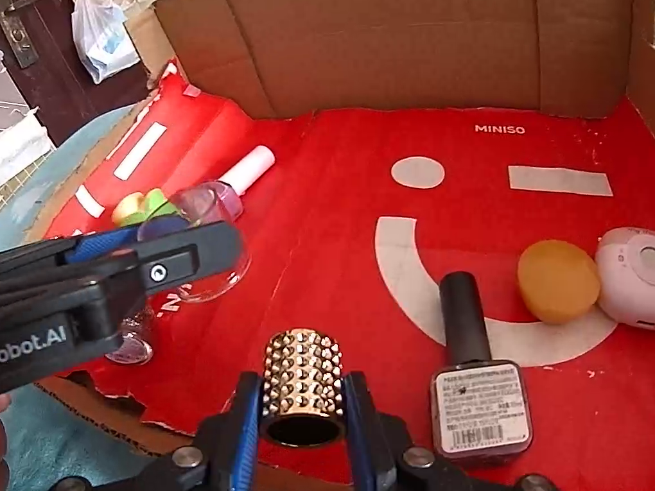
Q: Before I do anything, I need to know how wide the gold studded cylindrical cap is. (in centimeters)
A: Looks like 2.2 centimetres.
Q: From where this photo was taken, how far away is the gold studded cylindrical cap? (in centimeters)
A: The gold studded cylindrical cap sits about 10.2 centimetres away.
